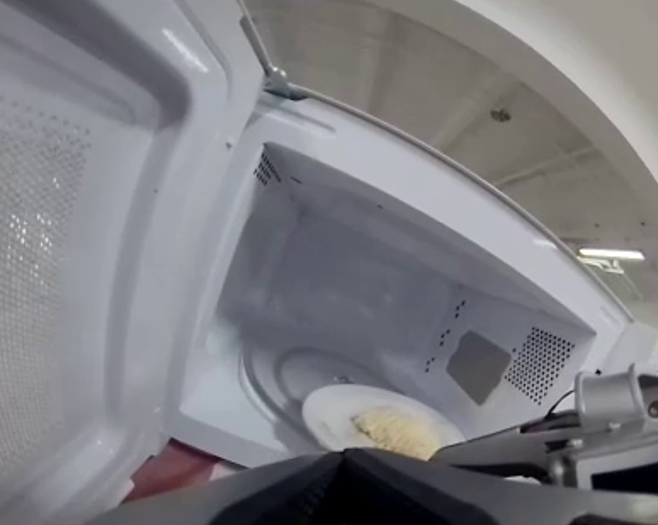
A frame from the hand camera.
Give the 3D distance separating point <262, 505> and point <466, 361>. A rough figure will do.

32 cm

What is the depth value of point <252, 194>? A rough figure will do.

15 cm

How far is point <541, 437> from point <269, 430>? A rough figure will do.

17 cm

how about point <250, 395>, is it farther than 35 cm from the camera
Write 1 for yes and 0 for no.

0

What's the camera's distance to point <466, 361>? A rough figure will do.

29 cm

